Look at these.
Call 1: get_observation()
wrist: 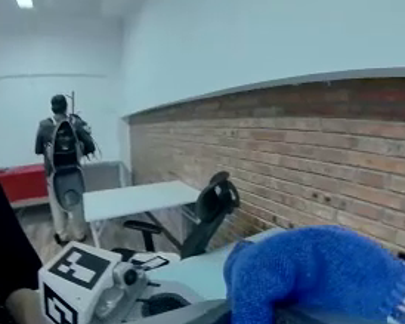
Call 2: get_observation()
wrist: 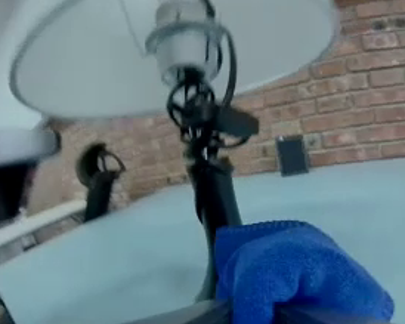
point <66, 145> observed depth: 1.76 m
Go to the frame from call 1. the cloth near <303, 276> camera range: 0.08 m
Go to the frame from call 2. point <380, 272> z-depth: 0.16 m
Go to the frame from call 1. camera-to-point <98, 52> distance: 3.66 m
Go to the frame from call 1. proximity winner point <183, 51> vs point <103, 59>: Point <183, 51>
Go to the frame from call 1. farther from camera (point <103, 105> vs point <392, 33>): Point <103, 105>
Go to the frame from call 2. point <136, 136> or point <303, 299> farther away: Point <136, 136>
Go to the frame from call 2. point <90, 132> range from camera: 1.51 m
